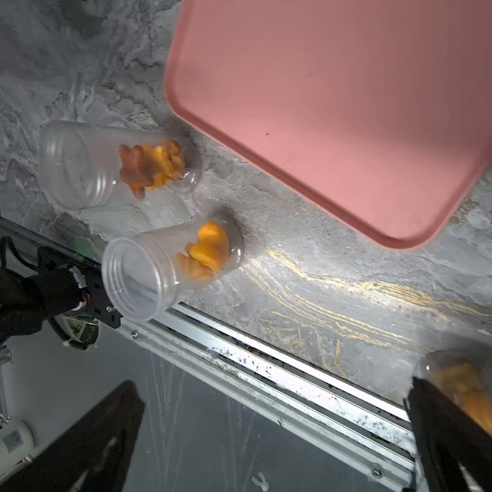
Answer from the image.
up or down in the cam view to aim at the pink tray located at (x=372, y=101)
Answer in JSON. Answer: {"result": "up"}
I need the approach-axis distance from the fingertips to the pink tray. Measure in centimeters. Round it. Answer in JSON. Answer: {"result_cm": 19}
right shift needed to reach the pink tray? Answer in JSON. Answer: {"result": true}
